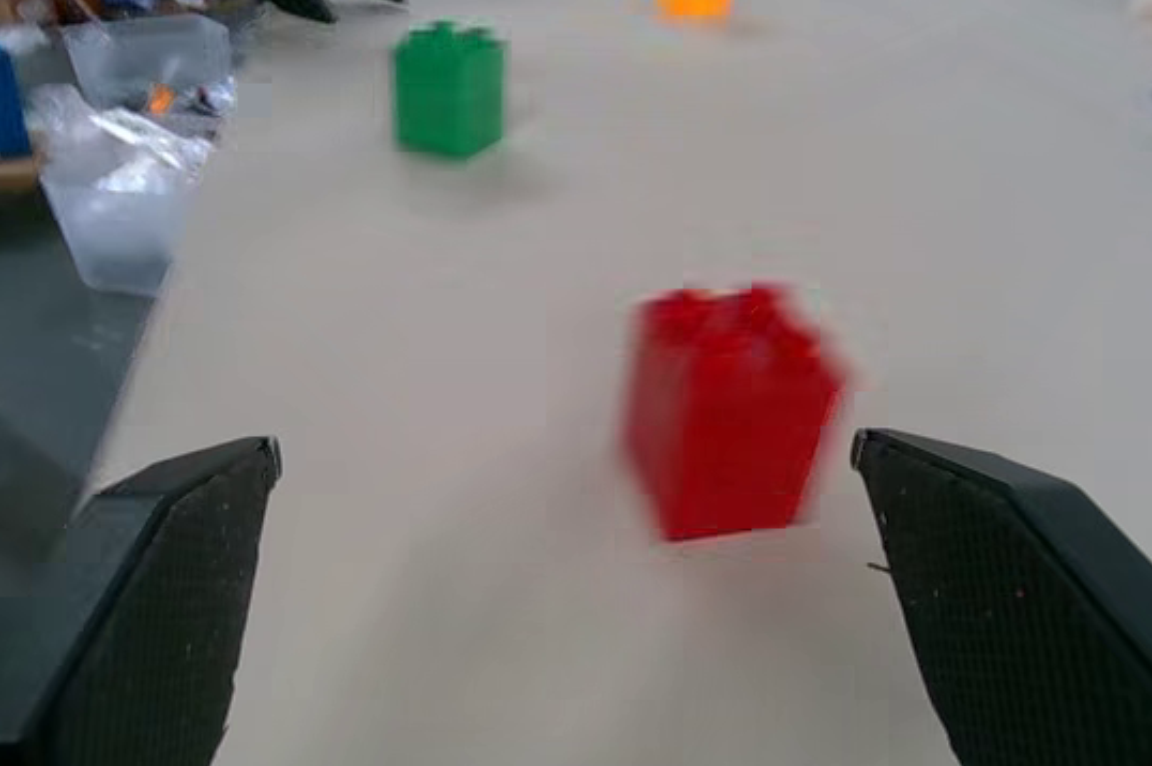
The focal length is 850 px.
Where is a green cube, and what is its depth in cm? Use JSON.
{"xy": [446, 90], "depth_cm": 29.9}
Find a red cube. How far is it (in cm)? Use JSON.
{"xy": [729, 411], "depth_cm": 14.6}
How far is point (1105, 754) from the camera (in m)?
0.062
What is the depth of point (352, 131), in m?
0.337
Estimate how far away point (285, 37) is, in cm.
43.7
